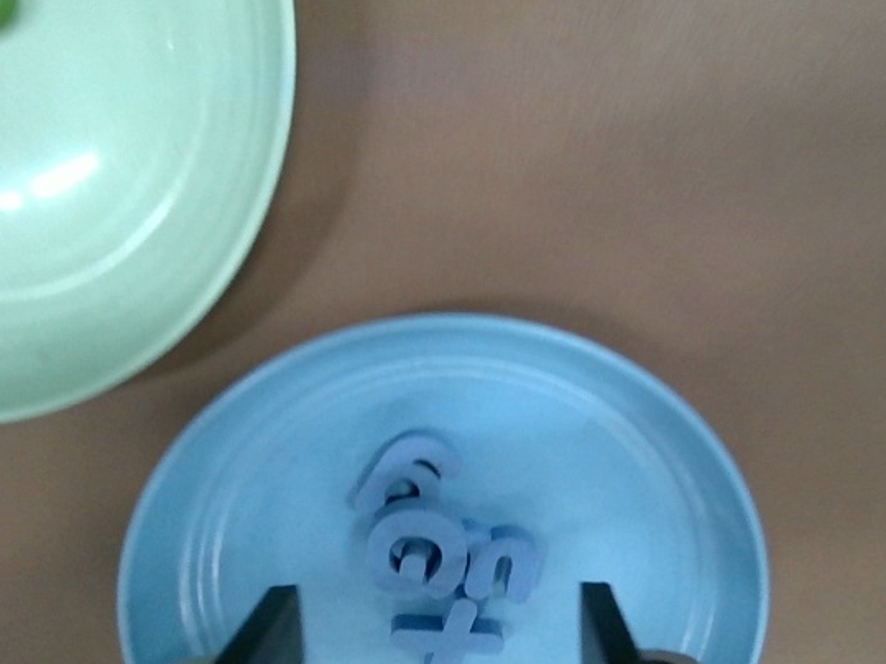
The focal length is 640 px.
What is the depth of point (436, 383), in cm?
19.2
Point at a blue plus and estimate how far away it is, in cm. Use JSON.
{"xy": [456, 635], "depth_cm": 20.8}
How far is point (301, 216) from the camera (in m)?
0.184
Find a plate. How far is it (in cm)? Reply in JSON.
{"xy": [581, 452], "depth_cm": 20.1}
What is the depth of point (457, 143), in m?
0.182
